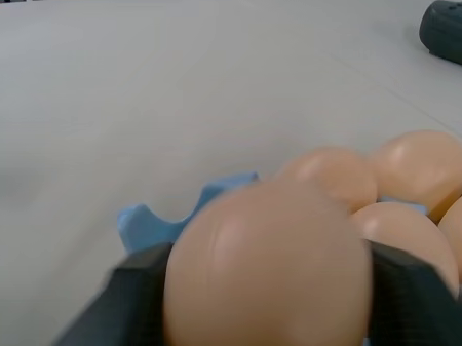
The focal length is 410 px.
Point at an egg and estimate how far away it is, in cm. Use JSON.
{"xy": [267, 287], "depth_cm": 6.9}
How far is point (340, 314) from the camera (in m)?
0.071
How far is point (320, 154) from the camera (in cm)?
16.4
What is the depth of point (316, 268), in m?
0.072
